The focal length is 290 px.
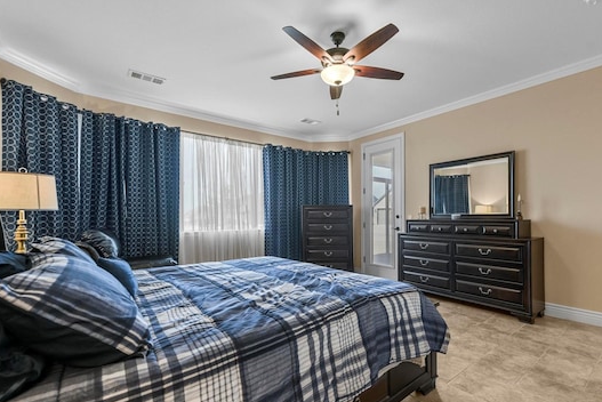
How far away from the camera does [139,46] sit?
2.74m

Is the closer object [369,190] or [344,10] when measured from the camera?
[344,10]

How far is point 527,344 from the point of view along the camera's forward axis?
2322 mm

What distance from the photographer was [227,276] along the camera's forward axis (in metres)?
2.11

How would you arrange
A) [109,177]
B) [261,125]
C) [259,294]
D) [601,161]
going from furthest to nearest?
[261,125] > [109,177] > [601,161] > [259,294]

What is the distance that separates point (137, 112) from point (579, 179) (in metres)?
5.09

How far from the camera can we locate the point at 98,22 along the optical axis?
244cm

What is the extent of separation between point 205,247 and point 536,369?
12.8ft

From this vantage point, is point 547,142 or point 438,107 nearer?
point 547,142

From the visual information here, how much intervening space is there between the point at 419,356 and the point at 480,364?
830 mm

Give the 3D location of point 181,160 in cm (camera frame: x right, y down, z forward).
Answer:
(-162, -54, 415)

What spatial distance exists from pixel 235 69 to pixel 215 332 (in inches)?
107

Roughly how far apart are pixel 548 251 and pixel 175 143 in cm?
469

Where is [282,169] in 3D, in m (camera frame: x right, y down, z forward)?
(-0.29, -0.52, 5.00)

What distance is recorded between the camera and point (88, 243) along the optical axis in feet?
8.14

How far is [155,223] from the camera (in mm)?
3779

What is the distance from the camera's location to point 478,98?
3.63 m

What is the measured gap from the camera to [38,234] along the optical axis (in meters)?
2.97

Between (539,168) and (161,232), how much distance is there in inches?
179

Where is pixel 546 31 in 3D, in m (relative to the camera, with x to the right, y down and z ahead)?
(2.04, -1.40, 2.34)

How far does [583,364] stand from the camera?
1.96m

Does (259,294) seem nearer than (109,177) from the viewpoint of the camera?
Yes

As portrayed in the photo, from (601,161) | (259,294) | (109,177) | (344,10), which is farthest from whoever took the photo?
(109,177)
